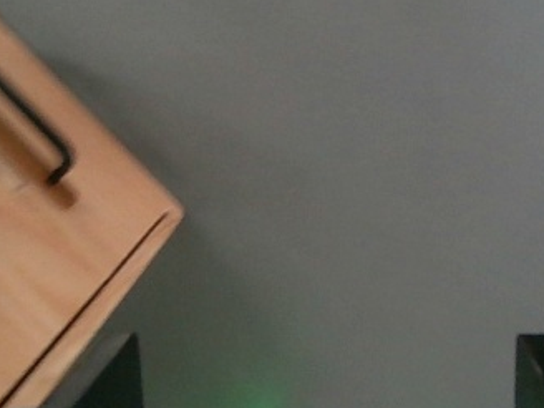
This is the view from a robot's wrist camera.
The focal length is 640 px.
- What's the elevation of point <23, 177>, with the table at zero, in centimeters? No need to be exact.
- 15 cm
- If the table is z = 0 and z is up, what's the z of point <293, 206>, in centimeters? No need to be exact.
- 0 cm
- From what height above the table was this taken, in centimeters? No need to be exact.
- 59 cm
